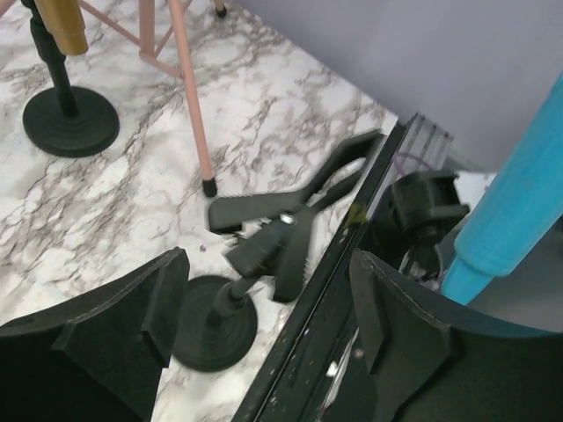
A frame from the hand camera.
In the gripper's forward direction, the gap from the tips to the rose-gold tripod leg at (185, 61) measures thirty centimetres.
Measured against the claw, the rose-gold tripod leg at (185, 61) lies left.
